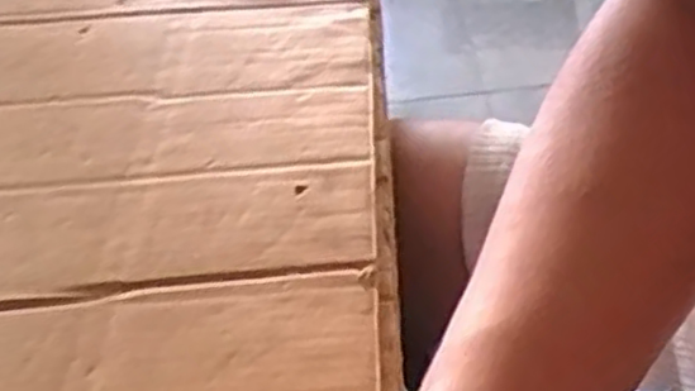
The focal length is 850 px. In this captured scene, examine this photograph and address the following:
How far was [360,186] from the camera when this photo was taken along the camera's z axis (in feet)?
1.493

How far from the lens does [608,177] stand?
0.281m

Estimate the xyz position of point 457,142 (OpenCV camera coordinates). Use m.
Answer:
(0.073, -0.034, 0.547)

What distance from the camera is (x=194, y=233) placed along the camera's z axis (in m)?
0.442

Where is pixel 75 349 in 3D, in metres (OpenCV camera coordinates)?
(-0.116, 0.069, 0.393)

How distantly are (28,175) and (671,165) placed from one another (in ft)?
1.140

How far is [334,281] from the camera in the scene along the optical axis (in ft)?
1.337

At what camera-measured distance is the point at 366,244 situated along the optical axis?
0.423 m

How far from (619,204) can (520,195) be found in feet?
0.117

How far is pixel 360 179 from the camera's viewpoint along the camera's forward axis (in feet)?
1.505

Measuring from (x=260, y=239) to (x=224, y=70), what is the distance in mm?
160

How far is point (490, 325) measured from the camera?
0.260 m

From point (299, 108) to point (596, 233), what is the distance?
0.269 meters

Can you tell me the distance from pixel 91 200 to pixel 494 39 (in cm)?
101.7

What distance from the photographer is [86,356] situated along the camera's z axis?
0.390 metres

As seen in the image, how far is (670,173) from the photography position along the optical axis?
28.5 centimetres

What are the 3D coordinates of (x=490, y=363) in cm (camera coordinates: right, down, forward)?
(4.3, 5.0, 24.7)
